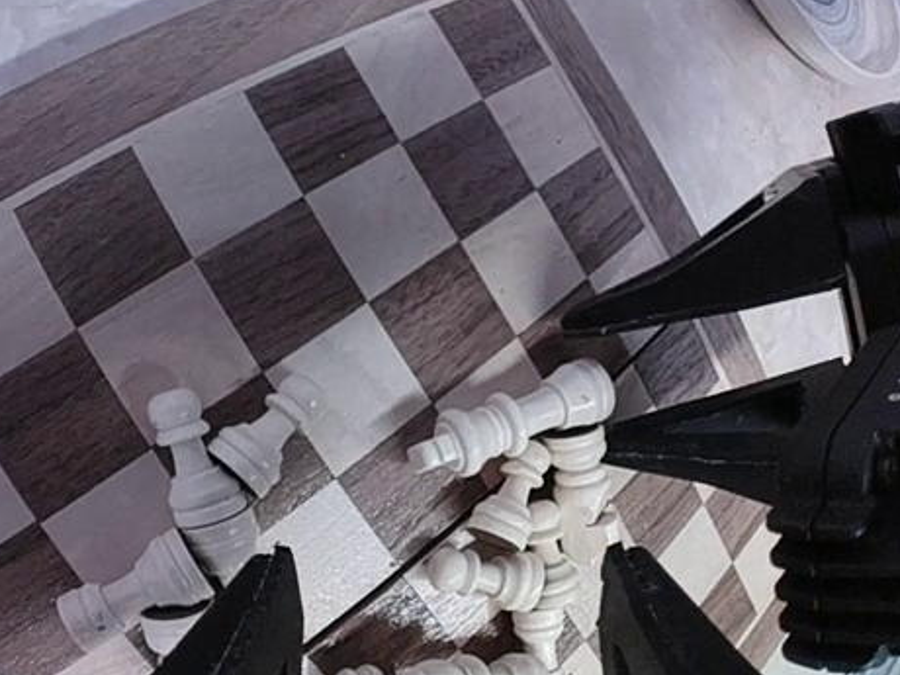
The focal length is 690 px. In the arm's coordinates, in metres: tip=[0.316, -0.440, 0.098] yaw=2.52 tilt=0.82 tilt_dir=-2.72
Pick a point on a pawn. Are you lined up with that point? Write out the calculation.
Pawn: pixel (249, 447)
Where the gripper would land, going straight down: (318, 523)
Error right in the picture ~ -0.019 m
Error up in the picture ~ 0.018 m
Picture right, in the arm's axes = (cos(yaw), sin(yaw)) = (cos(2.52), sin(2.52)) = (-0.813, 0.582)
Picture up, in the arm's axes = (-sin(yaw), cos(yaw)) = (-0.582, -0.813)
Move = error right * picture right + error up * picture up = -0.019 * (-0.813, 0.582) + 0.018 * (-0.582, -0.813) = (0.005, -0.026) m
New position = tip + move = (0.316, -0.440) + (0.005, -0.026) = (0.321, -0.466) m
Length of the move = sqrt(0.005**2 + (-0.026)**2) = 0.026 m
Lined up (within 0.02 m)? 0.026 >= 0.02, so no
